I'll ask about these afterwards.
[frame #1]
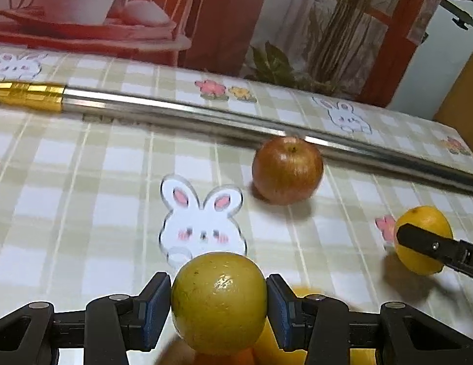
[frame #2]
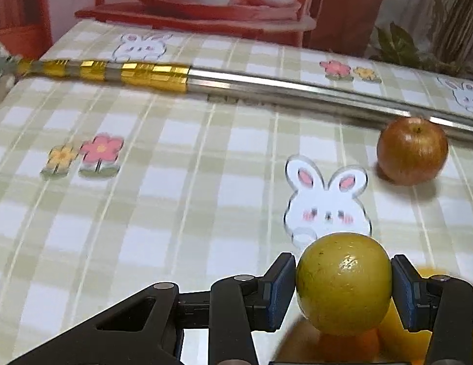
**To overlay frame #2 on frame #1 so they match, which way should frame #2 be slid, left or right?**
left

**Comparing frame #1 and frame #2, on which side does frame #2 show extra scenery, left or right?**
left

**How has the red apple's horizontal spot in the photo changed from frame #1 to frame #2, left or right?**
right

